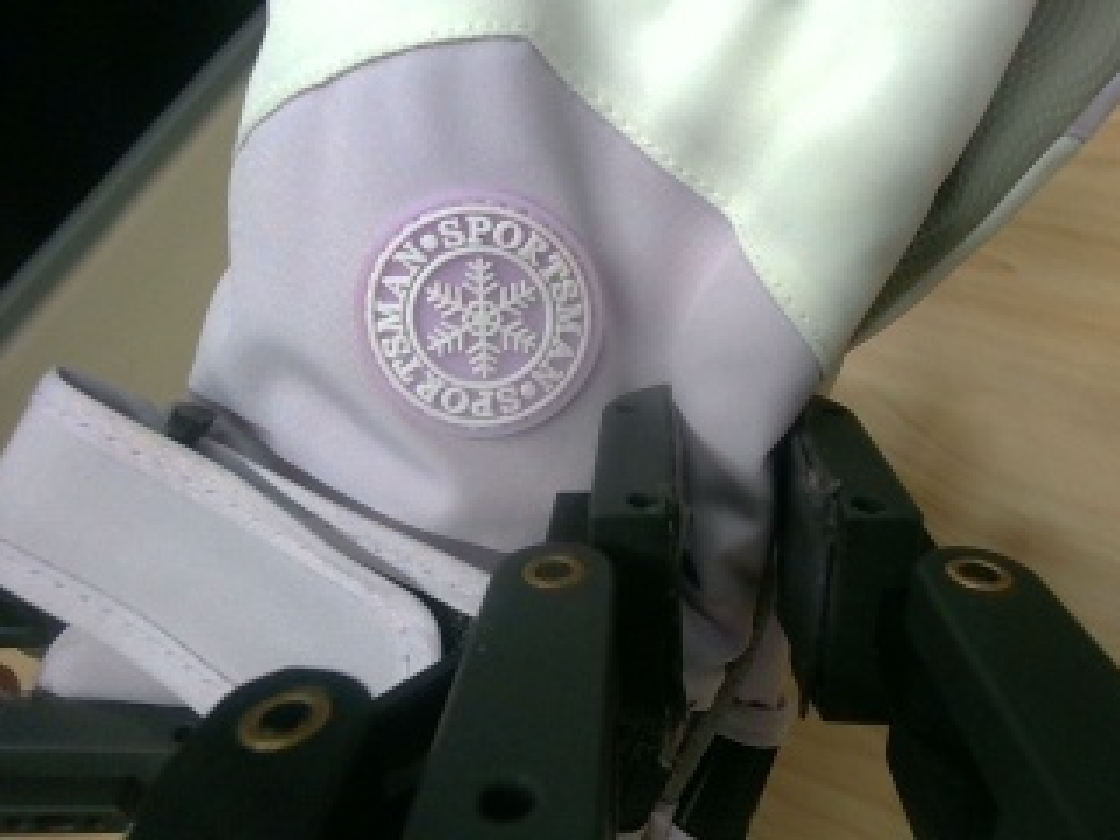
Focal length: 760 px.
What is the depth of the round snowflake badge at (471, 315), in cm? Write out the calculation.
Actual size ≈ 2.7 cm
Edge pixels: (365, 315), (593, 315)
Size in pixels = 593 - 365 = 228 px
Distance = focal length * actual size / size in pixels = 760 * 2.7 / 228 = 9.0 cm
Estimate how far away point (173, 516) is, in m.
0.089
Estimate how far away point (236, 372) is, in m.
0.095
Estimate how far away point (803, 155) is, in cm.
8.4
